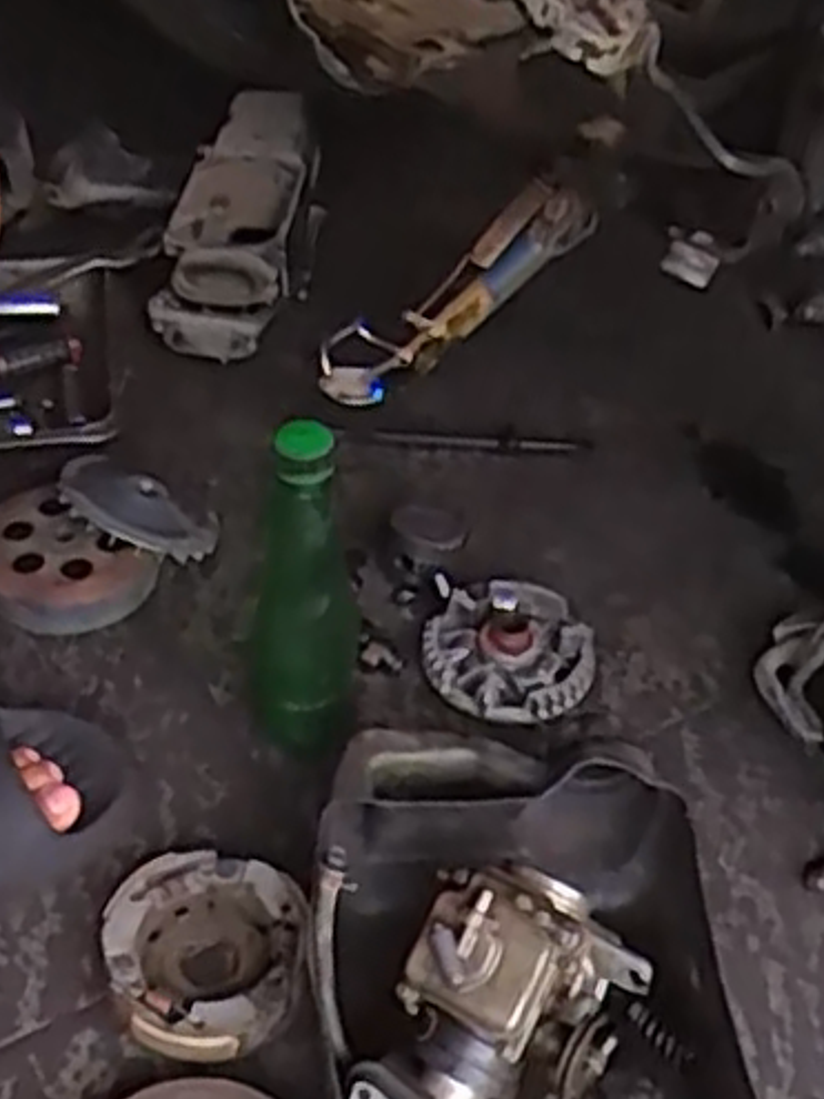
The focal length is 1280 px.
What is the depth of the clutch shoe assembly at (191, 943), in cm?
63.9
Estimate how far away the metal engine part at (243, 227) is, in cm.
107.6
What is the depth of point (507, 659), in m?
0.769
